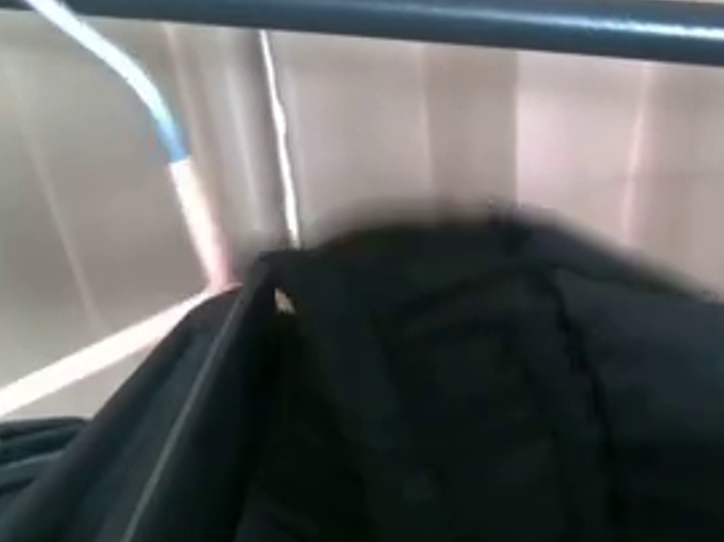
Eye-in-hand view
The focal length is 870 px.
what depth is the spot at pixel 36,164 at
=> 0.741 m
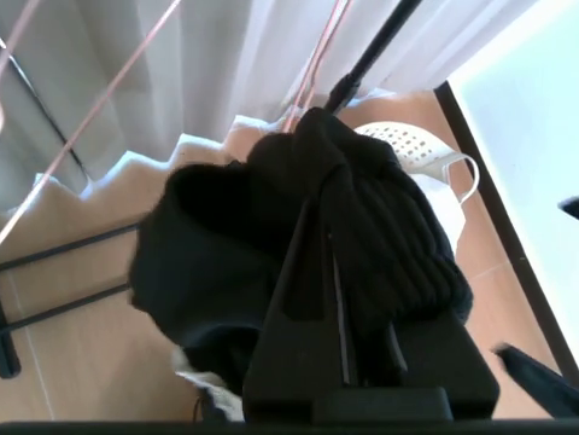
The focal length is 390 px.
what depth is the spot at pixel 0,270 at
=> 1.088 m
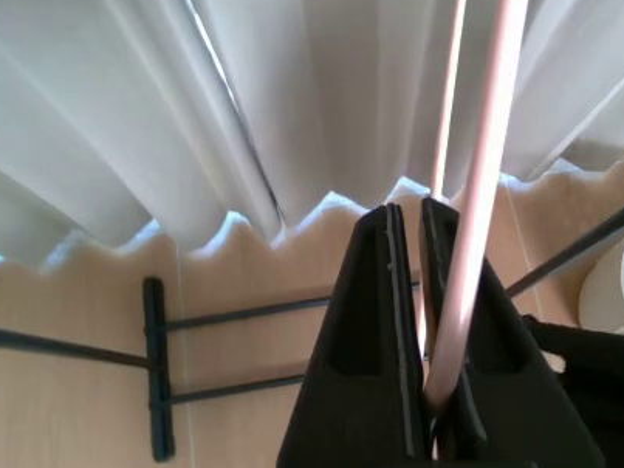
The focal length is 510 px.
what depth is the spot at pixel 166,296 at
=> 1.164 m
